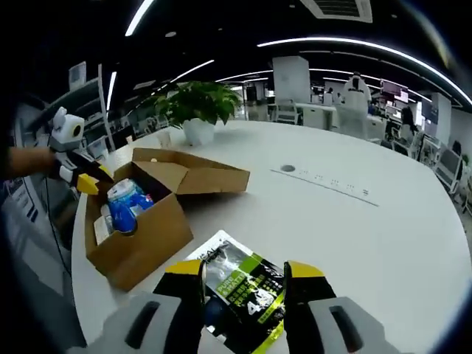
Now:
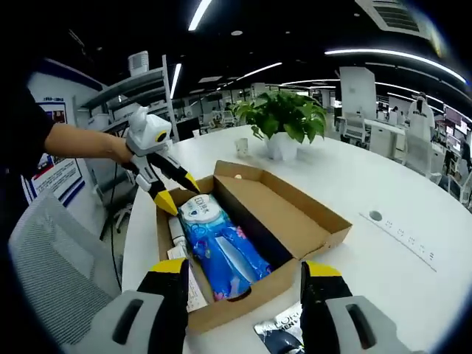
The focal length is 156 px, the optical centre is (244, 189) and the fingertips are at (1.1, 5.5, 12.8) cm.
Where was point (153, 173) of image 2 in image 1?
[74, 163]
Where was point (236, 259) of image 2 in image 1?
[138, 212]
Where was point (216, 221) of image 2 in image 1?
[130, 194]
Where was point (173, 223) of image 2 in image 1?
[103, 208]
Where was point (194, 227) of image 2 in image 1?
[114, 202]
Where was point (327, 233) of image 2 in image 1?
[222, 182]
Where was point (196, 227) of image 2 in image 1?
[116, 202]
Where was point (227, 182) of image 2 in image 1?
[142, 164]
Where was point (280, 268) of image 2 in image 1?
[159, 200]
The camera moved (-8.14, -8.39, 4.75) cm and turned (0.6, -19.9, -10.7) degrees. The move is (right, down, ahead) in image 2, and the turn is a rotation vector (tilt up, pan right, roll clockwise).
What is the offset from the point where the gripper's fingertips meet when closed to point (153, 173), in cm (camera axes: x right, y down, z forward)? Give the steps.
In image 1: (74, 163)
Lens distortion: too large to triangulate
Depth ≈ 24.3 cm
Right of the camera ≈ -16.1 cm
Down from the camera ≈ -2.8 cm
From the fingertips = (right, down, depth) − fingertips = (-16.1, -2.8, 24.3) − (1.1, 5.5, 12.8) = (-17.2, -8.3, 11.5) cm
Would the fingertips close on that exact spot? no
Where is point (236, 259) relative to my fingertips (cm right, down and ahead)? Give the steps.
In image 1: (138, 212)
Lens distortion: too large to triangulate
Depth ≈ 20.2 cm
Right of the camera ≈ -1.1 cm
Down from the camera ≈ 9.8 cm
From the fingertips = (right, down, depth) − fingertips = (-1.1, 9.8, 20.2) − (1.1, 5.5, 12.8) = (-2.2, 4.3, 7.4) cm
Would the fingertips close on that exact spot? no
